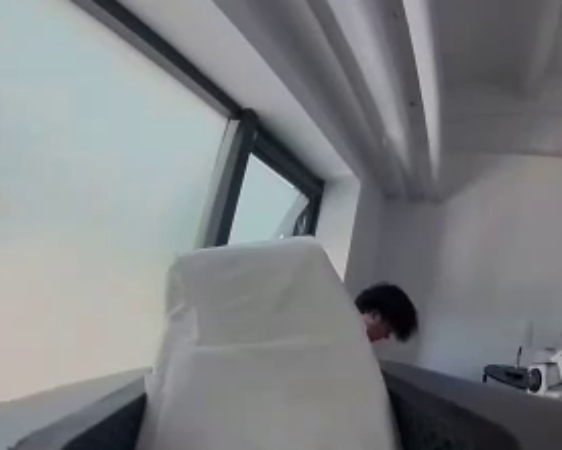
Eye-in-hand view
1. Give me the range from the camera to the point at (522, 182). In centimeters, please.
225.6
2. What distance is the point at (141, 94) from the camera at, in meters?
0.959
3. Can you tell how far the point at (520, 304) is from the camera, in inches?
81.9
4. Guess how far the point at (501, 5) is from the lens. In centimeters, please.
168.1
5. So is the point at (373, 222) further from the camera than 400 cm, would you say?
No
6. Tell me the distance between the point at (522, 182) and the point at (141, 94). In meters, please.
2.873
